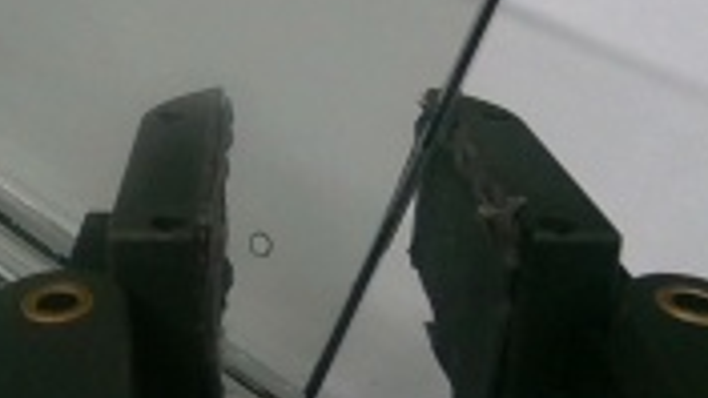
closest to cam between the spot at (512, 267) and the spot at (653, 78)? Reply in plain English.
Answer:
Looks like the spot at (512, 267).
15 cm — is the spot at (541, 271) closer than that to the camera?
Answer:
yes
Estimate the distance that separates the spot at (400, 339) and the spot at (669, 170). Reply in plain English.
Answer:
7.4 cm or so.
